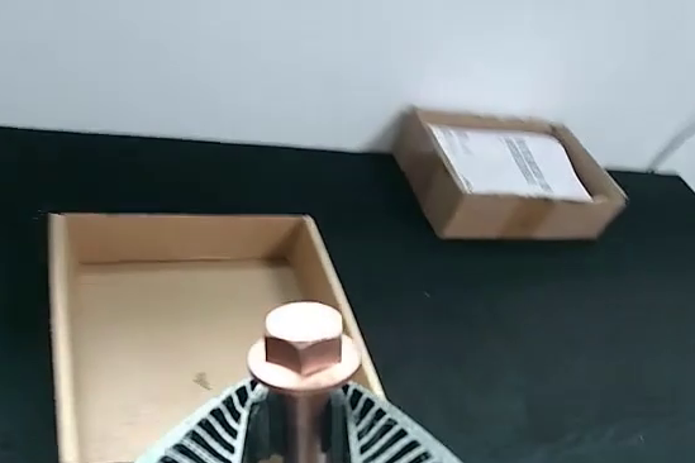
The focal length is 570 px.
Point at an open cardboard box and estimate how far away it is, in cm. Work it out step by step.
Location: (172, 328)
Endpoints: (53, 363), (329, 261)
Apparent size = √((329 − 53)² + (363 − 261)²) = 294 px
Physical size ≈ 17.0 cm
Depth = focal length × physical size ÷ apparent size = 570 × 17.0 ÷ 294 = 33.0 cm
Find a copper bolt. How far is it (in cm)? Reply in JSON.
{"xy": [303, 354], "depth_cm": 11.1}
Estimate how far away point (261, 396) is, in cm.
11.7
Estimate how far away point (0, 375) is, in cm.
29.2
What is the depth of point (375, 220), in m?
0.501
